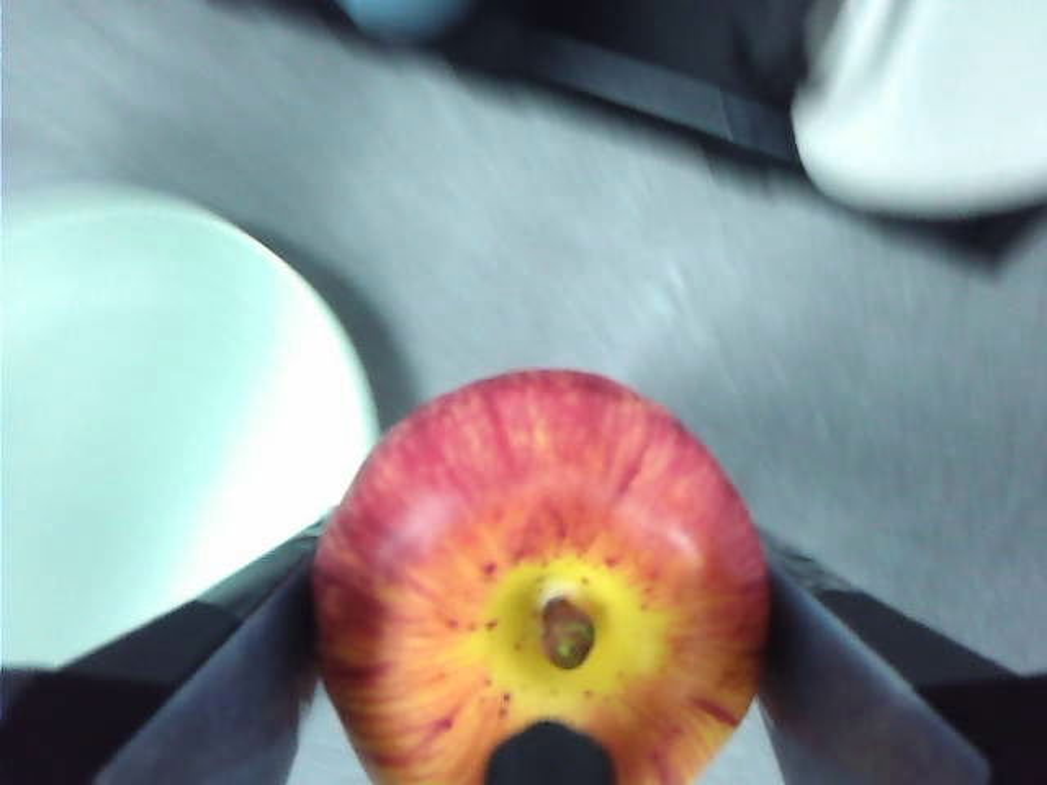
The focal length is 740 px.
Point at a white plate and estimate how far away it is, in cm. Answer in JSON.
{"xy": [190, 408], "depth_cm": 26.0}
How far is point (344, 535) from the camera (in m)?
0.100
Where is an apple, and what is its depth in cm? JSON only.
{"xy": [540, 555], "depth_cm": 9.4}
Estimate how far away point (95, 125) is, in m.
0.297
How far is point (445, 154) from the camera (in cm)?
27.9
